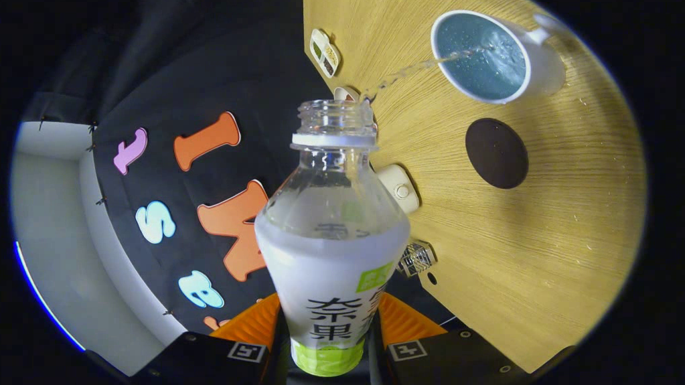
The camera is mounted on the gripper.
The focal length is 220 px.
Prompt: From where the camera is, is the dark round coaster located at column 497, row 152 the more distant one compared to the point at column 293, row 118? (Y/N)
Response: N.

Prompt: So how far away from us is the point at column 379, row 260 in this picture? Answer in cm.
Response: Approximately 6.9cm.

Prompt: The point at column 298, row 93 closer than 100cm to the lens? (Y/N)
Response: Y.

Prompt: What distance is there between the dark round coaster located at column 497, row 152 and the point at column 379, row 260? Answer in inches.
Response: Approximately 9.6in.

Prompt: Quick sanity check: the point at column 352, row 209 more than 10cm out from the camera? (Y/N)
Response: N.

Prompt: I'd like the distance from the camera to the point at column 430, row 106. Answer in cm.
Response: Approximately 29.1cm.

